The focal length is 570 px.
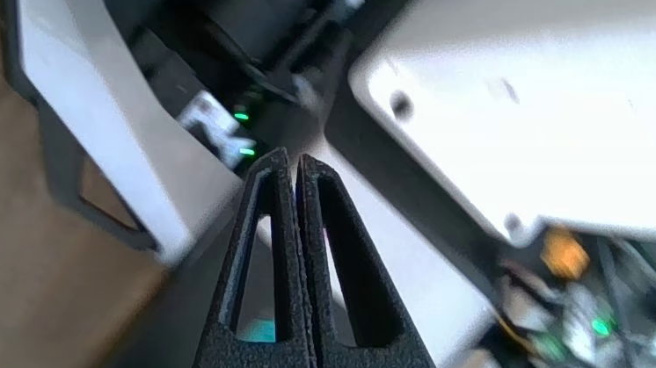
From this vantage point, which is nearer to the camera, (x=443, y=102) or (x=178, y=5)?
(x=443, y=102)

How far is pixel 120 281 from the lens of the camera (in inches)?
39.08

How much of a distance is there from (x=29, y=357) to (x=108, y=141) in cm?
60.7

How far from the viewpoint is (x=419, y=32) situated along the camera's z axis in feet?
0.907

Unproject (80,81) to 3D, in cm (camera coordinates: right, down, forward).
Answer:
(-22.7, -9.5, 50.1)

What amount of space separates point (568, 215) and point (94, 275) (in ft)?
2.780

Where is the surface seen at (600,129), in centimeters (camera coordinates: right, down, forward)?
(9.6, -1.9, 21.9)

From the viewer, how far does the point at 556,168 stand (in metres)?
0.262

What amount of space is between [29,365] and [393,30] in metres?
0.945

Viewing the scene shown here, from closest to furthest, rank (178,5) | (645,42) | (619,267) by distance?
(645,42) → (619,267) → (178,5)

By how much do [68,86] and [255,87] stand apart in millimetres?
230

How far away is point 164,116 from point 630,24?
0.469 m

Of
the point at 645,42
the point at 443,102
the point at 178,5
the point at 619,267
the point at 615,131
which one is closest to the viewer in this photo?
the point at 645,42

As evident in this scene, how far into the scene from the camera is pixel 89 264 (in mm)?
930

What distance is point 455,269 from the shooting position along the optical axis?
328 mm

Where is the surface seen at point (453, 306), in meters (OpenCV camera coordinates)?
(0.069, 0.069, 0.335)

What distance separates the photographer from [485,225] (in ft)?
1.073

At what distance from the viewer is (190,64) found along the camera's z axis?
0.614 m

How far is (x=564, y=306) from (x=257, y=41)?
43.6 cm

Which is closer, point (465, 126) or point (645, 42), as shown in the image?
point (645, 42)

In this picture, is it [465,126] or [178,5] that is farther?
[178,5]

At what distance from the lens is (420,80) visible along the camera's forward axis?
0.279m

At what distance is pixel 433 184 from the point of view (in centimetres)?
32.0
